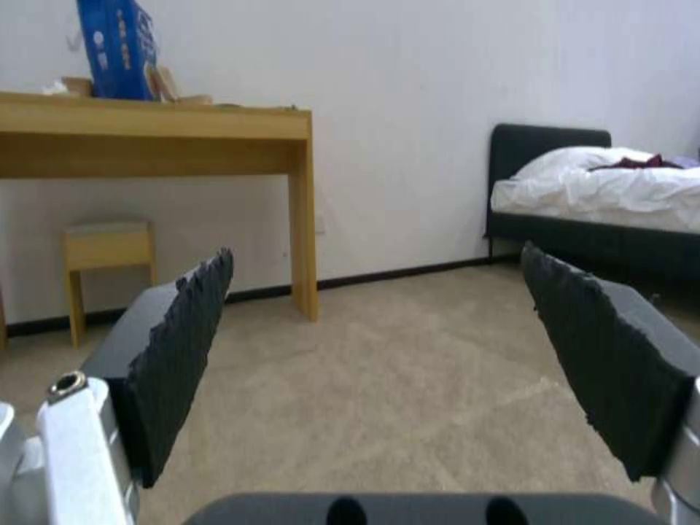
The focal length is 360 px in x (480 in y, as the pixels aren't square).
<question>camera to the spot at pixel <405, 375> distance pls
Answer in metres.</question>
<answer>Depth: 1.31 m.</answer>
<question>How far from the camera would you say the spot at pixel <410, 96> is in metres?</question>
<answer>Estimated at 2.41 m.</answer>
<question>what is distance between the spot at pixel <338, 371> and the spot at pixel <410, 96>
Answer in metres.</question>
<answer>~1.64 m</answer>
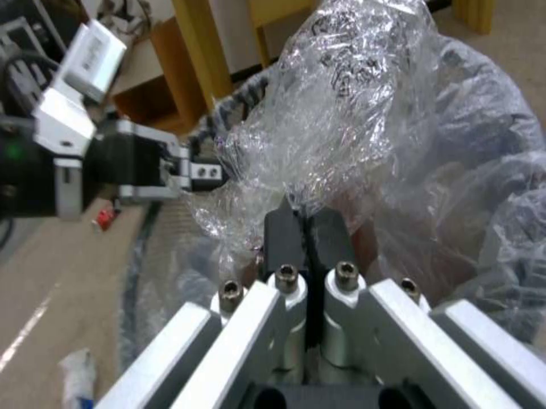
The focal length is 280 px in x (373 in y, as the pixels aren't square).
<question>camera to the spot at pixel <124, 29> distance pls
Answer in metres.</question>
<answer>Depth: 1.38 m.</answer>
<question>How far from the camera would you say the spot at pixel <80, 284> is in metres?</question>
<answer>Estimated at 1.01 m.</answer>
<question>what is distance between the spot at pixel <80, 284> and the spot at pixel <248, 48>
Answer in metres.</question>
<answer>~1.41 m</answer>
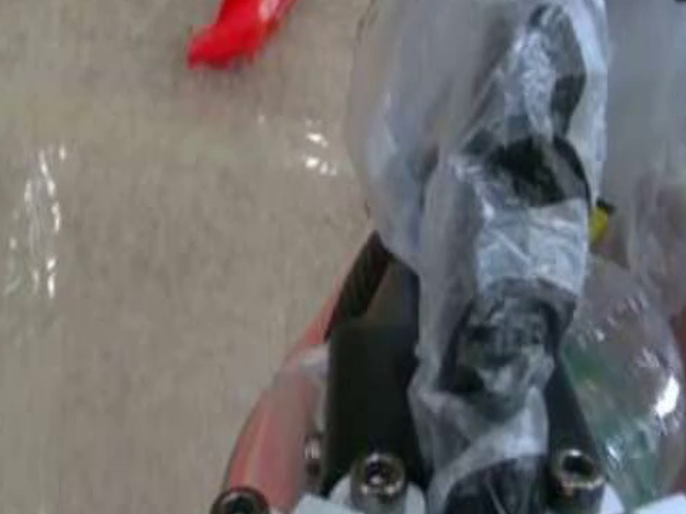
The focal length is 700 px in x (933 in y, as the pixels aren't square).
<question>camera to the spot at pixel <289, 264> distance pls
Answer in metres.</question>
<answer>Depth: 0.57 m.</answer>
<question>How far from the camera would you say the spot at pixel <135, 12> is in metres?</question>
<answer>Estimated at 0.61 m.</answer>
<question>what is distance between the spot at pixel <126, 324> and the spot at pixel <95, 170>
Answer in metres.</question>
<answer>~0.10 m</answer>
